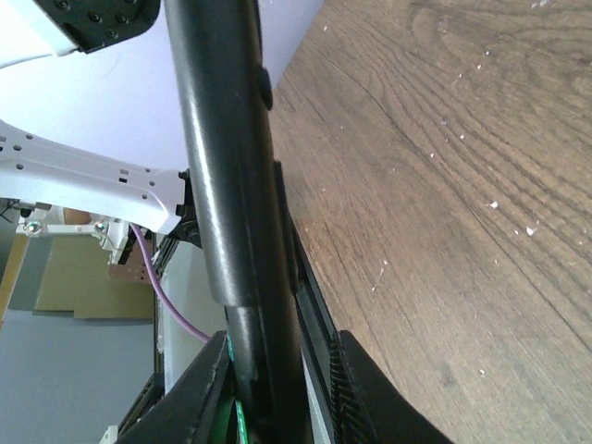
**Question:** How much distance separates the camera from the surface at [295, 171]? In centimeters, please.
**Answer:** Around 51.1 cm.

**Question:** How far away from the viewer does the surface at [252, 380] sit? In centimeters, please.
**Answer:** Depth: 6.0 cm.

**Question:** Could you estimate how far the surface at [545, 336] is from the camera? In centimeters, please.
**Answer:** The depth is 22.2 cm.

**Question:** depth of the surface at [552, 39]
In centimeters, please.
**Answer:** The camera is 25.8 cm from the surface at [552, 39].

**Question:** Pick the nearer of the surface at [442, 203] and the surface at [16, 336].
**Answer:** That would be the surface at [442, 203].

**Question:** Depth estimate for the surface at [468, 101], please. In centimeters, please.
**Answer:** Somewhere near 30.5 cm.

